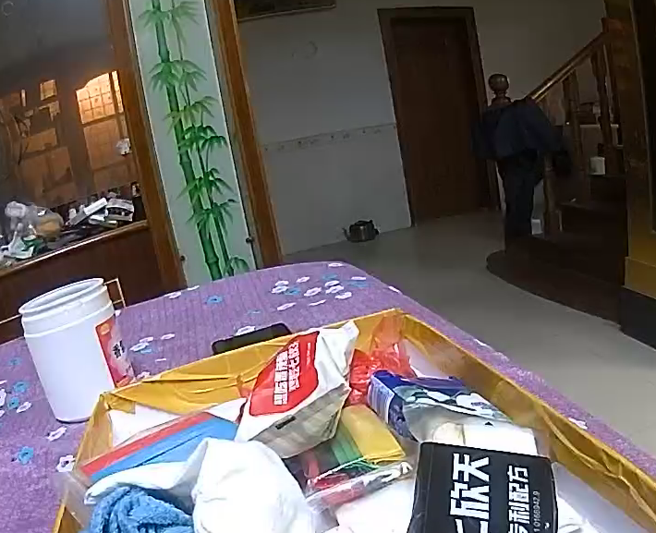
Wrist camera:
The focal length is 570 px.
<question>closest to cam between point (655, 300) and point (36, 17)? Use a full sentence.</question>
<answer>Looking at point (655, 300) and point (36, 17), the camera sits closer to point (36, 17).</answer>
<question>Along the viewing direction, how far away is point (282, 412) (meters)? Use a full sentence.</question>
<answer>The estimated depth of point (282, 412) from the camera is 0.26 metres.</answer>
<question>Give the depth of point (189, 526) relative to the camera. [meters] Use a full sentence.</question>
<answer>The depth at point (189, 526) is 0.20 metres.</answer>
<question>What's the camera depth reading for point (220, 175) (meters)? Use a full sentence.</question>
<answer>Along the camera's viewing axis, point (220, 175) is 1.49 metres out.</answer>
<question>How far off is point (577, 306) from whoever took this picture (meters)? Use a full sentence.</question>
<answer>Point (577, 306) has a depth from the camera of 2.62 metres.</answer>
